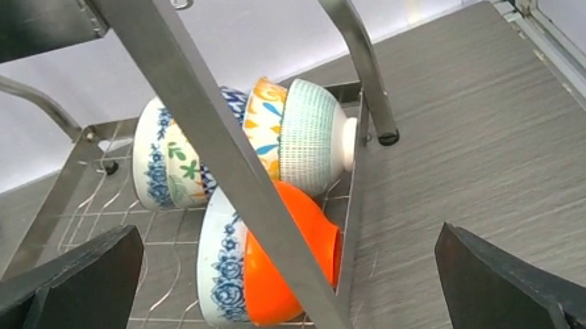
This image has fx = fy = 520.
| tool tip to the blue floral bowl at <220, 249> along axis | 11 cm |
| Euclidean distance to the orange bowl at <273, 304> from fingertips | 23 cm |
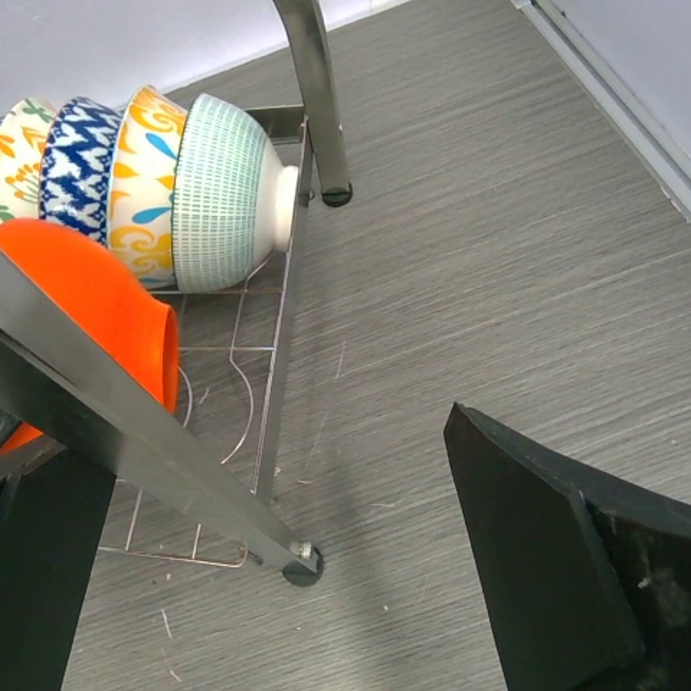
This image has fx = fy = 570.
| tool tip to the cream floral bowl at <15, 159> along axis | 19 cm |
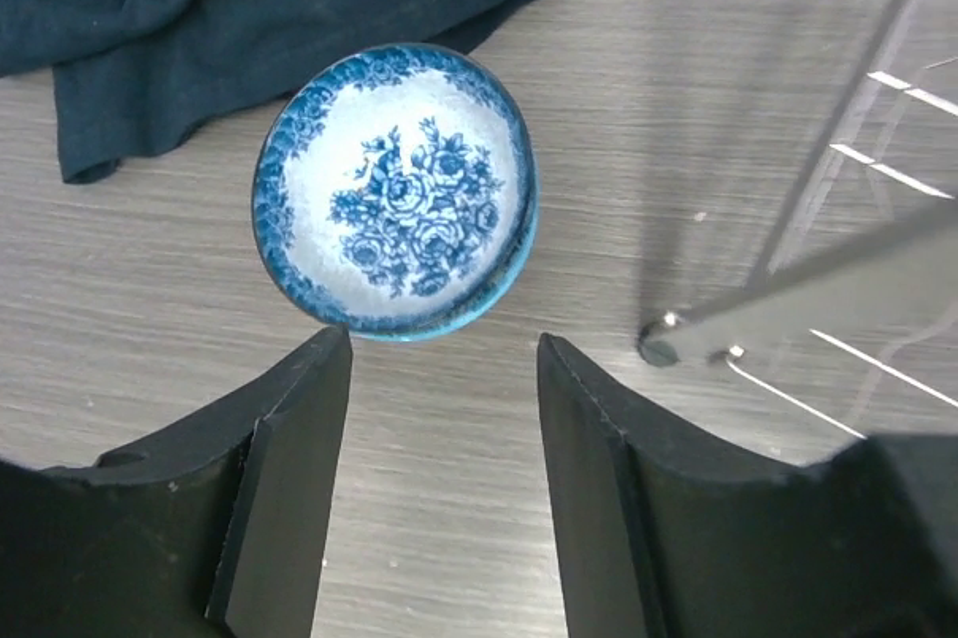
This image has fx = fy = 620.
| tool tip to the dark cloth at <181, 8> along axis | 25 cm |
